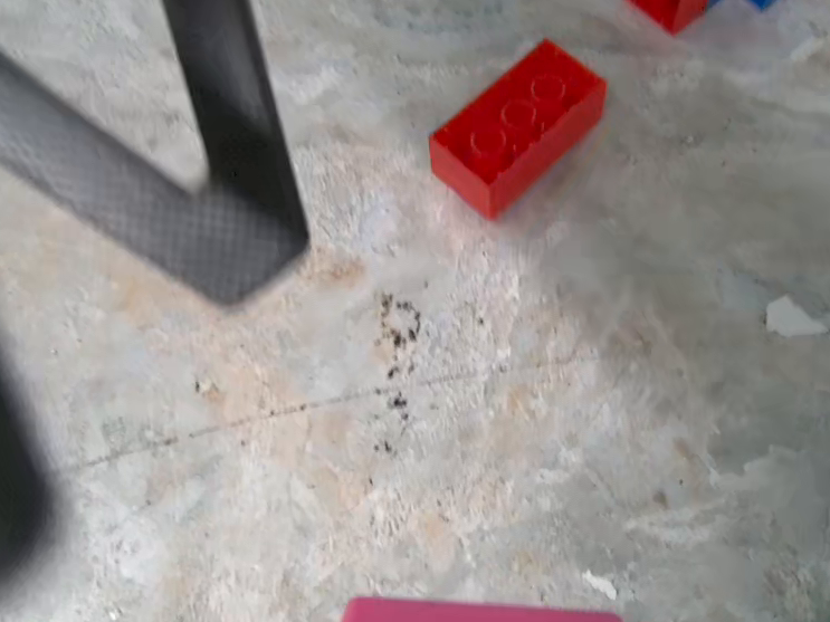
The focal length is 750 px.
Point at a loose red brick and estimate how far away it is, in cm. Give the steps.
Location: (518, 125)
Endpoints: (452, 189), (584, 64)
Span in pixels = sqrt((584 - 452)^2 + (189 - 64)^2) = 182 px
Actual span: about 7.2 cm
Distance from the camera = focal length * actual span / span in pixels = 750 * 7.2 / 182 = 29.7 cm
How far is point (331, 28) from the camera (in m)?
0.328
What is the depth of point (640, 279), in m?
0.277
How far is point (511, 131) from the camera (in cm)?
28.5
